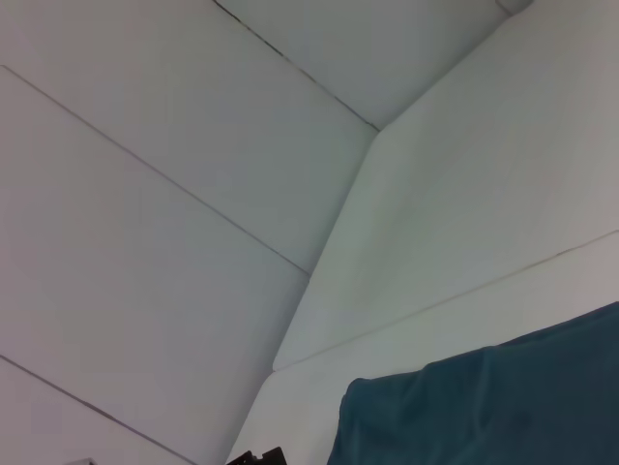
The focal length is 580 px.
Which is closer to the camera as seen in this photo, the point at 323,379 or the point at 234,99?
the point at 323,379

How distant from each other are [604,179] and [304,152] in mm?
782

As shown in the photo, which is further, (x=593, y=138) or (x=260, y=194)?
(x=260, y=194)

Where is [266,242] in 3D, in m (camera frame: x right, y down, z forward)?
(-0.094, 0.014, 1.130)

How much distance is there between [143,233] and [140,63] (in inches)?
13.04

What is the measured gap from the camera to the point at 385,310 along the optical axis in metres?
0.739

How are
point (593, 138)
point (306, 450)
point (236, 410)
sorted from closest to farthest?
1. point (593, 138)
2. point (306, 450)
3. point (236, 410)

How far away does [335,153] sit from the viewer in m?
1.270

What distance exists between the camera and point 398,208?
3.021ft

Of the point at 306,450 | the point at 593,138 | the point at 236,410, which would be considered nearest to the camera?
the point at 593,138

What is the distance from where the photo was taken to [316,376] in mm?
812

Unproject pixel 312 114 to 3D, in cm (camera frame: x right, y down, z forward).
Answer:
(-0.5, -26.1, 126.8)

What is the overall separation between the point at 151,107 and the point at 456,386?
0.807 m

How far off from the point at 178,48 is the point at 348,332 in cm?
68.3

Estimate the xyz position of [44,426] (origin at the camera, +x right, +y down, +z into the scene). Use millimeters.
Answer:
(-396, 279, 863)

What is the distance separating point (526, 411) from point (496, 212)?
267mm

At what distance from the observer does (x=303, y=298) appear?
108.4 centimetres

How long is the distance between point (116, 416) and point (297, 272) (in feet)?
1.349

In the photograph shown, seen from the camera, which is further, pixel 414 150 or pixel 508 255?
pixel 414 150

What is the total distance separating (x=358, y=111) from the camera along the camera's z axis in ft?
4.328

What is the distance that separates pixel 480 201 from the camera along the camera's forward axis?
0.689 metres

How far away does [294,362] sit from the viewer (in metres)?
0.924

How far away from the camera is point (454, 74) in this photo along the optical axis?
1.102 metres
